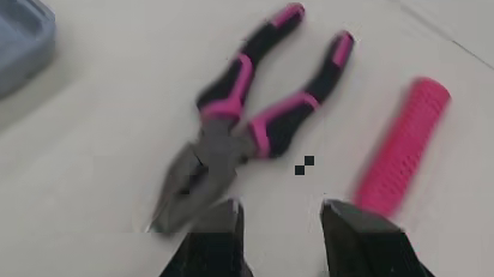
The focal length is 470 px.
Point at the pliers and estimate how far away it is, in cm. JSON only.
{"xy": [203, 169], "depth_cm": 19.5}
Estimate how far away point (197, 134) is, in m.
0.218
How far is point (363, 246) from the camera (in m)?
0.075
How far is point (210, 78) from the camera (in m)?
0.236
